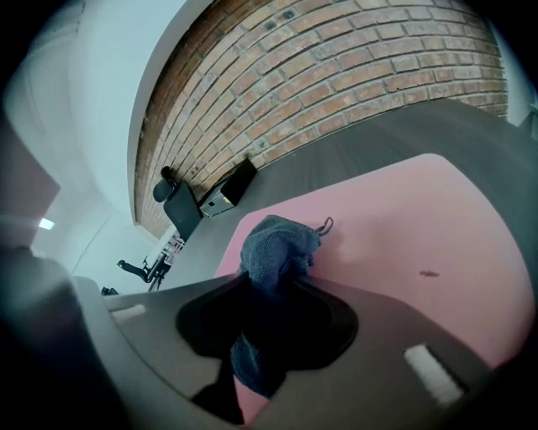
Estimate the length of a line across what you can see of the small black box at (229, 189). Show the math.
True size: about 30.0 cm
Edge pixels: (205, 214), (253, 167)
Apparent size = sqrt((253 - 205)^2 + (214 - 167)^2) = 67 px
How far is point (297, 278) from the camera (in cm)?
9.1
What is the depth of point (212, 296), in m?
0.06
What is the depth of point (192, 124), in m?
0.49
